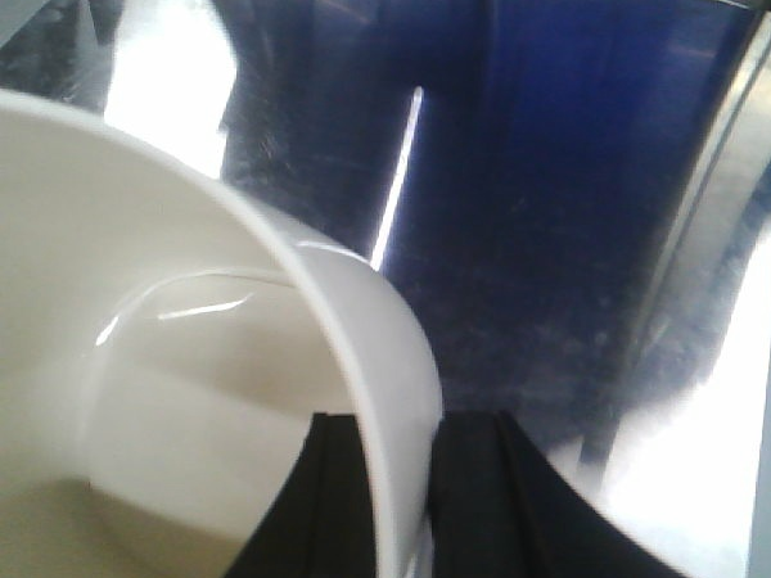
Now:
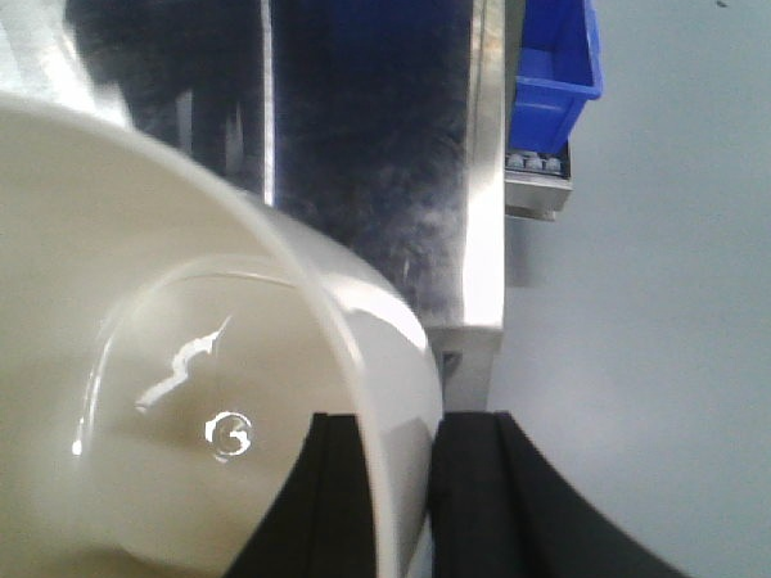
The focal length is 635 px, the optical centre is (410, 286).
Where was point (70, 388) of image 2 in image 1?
[59, 384]
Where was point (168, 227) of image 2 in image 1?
[158, 221]
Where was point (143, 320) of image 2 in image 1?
[133, 315]
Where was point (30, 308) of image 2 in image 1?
[18, 303]
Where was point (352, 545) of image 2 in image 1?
on the gripper
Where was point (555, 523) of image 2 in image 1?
on the gripper
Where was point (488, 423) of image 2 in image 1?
on the gripper
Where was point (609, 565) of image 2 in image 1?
on the gripper
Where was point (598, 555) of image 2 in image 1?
on the gripper
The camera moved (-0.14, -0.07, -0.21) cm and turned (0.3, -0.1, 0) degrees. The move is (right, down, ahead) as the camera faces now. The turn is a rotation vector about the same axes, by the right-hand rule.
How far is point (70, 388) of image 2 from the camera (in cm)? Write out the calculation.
Same point in image 1: (59, 384)
Lens distortion: small
With the camera's turn undone = (59, 384) rotated by (-0.3, 0.1, 0) degrees = (60, 387)
Disparity in x = 60 - 70 = -10 px
Pixels from centre = 60 - 410 = -350 px
Depth = (focal length × move right - pixels from centre × move ahead) / disparity = (635 × (-0.14) - (-350) × (-0.21)) / (-10) = (-88.9 - 73.5) / (-10) = -162.4 / (-10) = 16.2 cm
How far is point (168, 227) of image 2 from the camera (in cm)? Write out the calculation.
Same point in image 1: (158, 221)
Lens distortion: small
With the camera's turn undone = (158, 221) rotated by (-0.3, 0.1, 0) degrees = (159, 224)
Disparity in x = 159 - 168 = -9 px, too small to triangulate
Depth ≈ 15.0 cm
